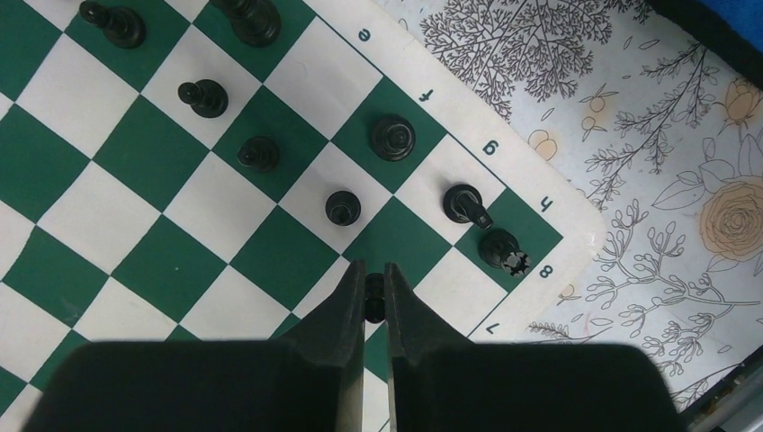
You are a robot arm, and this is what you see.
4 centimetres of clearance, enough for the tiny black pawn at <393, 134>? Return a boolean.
true
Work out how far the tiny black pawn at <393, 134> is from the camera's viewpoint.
16.2 centimetres
